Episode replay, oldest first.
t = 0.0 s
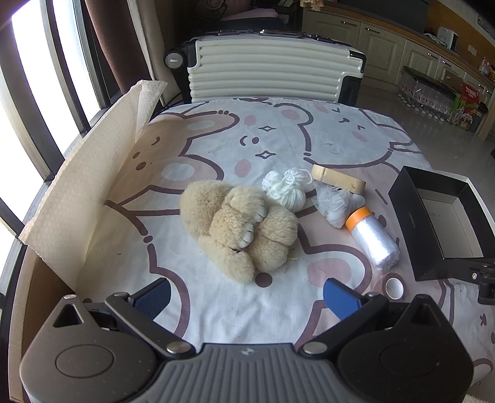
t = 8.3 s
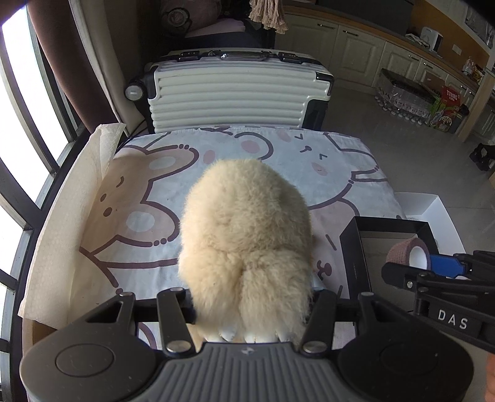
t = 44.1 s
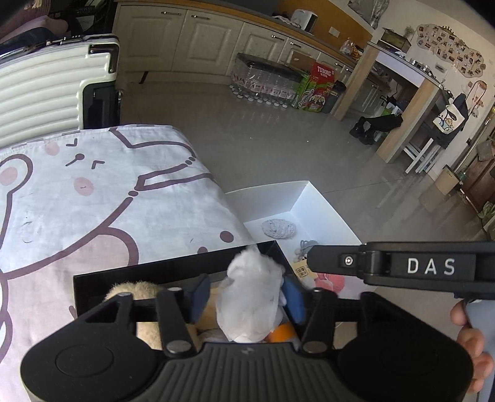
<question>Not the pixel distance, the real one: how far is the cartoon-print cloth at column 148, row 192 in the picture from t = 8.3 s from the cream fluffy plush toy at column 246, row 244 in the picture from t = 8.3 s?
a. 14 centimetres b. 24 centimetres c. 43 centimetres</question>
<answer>c. 43 centimetres</answer>
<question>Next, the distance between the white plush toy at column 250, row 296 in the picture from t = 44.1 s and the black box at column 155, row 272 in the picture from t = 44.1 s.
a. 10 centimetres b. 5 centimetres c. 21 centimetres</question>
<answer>a. 10 centimetres</answer>
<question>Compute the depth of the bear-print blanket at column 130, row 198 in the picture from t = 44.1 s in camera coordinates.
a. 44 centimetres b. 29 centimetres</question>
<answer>b. 29 centimetres</answer>
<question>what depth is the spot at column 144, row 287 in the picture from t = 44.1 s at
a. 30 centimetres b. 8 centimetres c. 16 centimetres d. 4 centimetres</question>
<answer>c. 16 centimetres</answer>
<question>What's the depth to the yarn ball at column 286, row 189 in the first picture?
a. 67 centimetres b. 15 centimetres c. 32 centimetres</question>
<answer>c. 32 centimetres</answer>
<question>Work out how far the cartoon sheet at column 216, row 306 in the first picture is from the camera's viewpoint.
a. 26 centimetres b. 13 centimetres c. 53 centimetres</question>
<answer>a. 26 centimetres</answer>
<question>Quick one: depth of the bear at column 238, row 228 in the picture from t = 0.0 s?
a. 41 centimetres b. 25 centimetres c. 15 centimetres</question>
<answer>b. 25 centimetres</answer>
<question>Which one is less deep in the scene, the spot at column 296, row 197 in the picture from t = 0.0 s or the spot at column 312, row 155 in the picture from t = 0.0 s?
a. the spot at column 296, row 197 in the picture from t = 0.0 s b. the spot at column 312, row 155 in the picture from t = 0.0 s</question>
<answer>a. the spot at column 296, row 197 in the picture from t = 0.0 s</answer>
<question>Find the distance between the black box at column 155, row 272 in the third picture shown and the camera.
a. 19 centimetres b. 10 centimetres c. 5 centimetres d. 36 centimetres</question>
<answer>a. 19 centimetres</answer>
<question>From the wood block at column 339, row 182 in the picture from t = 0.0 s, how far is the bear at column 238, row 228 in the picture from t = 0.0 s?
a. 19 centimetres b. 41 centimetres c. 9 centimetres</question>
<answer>a. 19 centimetres</answer>
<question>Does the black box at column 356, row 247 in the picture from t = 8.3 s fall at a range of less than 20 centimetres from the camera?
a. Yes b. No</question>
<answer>b. No</answer>
